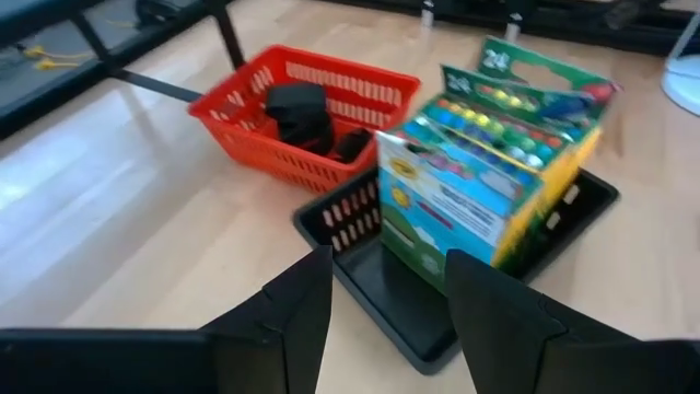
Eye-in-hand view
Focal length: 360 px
<question>Given the gripper's current pointing direction, how far ahead of the fingertips is the black plastic basket at x=393, y=279?</question>
<answer>Around 10.6 centimetres.</answer>
<question>Operator question: is the black plastic basket at x=393, y=279 on the right of the gripper?</question>
<answer>Yes.</answer>
<question>From the gripper's perspective, how far above or below its aim is the black plastic basket at x=393, y=279?</question>
<answer>7.4 centimetres down.</answer>
